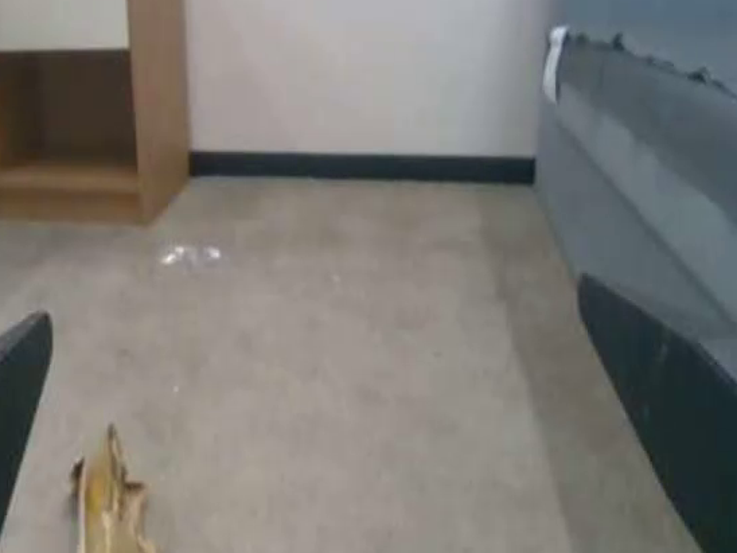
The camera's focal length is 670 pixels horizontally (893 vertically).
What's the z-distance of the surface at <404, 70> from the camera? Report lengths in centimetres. about 154.4 centimetres
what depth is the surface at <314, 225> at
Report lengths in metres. about 1.343 metres
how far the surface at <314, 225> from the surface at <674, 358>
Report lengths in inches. about 49.1 inches
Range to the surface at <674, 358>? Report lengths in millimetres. about 110 millimetres
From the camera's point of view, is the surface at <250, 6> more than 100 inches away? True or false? false
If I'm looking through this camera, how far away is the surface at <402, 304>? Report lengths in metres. about 1.070 metres
